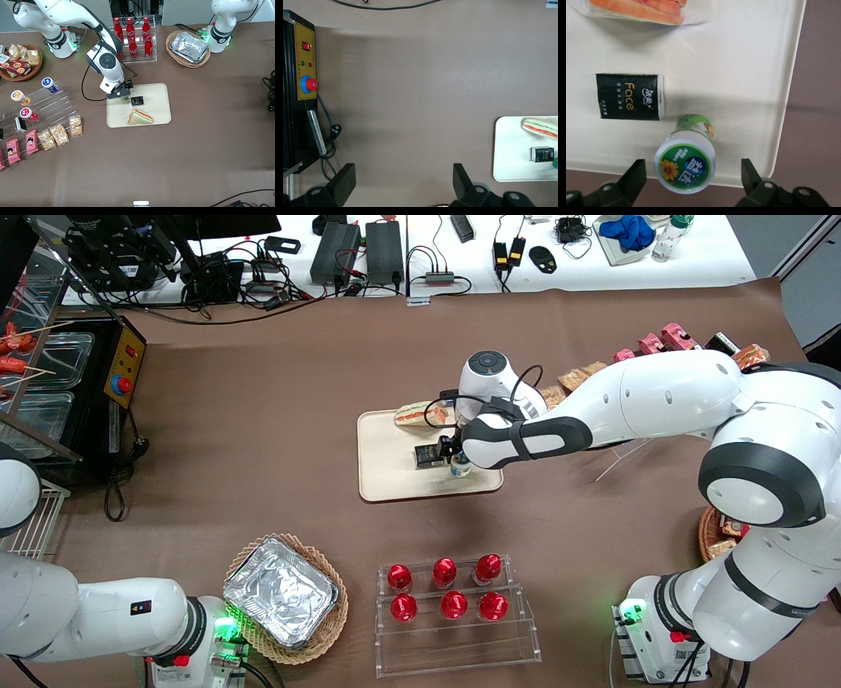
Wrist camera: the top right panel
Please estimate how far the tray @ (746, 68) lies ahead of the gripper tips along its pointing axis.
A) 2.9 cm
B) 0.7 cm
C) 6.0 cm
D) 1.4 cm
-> C)
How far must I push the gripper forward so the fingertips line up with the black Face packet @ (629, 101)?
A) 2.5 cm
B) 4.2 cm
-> B)
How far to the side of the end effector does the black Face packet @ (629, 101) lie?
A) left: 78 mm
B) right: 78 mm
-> A)
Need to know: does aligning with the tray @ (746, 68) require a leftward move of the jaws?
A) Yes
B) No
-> B)
